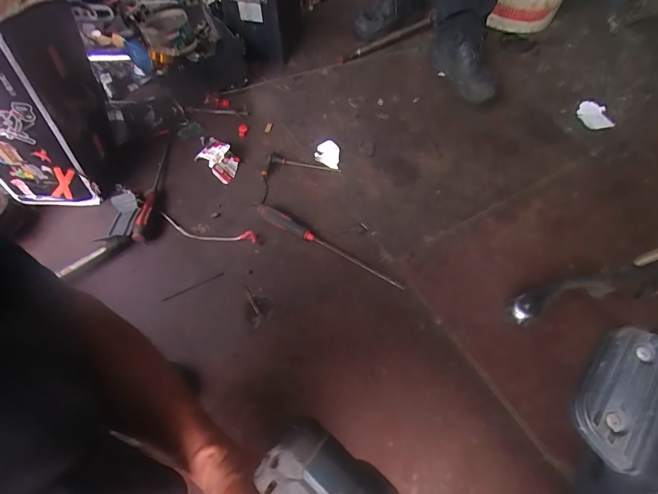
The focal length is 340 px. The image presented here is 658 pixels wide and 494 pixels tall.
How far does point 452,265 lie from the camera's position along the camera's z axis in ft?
2.083

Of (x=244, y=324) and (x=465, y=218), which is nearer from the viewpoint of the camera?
(x=244, y=324)

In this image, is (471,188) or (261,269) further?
(471,188)

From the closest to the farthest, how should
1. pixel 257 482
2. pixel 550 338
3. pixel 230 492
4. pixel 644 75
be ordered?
pixel 257 482
pixel 230 492
pixel 550 338
pixel 644 75

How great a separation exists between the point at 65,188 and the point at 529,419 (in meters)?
0.860

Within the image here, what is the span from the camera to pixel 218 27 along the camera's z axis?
1.040 metres

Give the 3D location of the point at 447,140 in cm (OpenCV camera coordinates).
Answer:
(27.6, -24.7, 80.1)

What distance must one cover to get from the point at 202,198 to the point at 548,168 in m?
0.732

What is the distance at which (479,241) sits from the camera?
2.187 ft

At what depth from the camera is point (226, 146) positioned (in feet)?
2.544

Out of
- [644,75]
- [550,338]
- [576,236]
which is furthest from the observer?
[644,75]

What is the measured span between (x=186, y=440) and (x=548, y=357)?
1.706 feet

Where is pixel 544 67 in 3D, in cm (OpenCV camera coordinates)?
(54.3, -45.2, 86.7)

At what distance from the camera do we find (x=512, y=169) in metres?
0.743

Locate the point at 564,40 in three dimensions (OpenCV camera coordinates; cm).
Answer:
(59.9, -52.5, 87.6)

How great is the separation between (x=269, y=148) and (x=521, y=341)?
629 millimetres

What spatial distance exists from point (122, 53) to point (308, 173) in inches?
29.06

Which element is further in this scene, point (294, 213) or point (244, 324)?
point (294, 213)

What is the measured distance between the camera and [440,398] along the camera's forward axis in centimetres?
49.9

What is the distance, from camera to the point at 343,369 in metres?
0.531

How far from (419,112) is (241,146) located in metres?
0.448

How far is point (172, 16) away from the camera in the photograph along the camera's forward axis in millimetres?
922

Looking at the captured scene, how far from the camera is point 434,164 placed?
771 mm
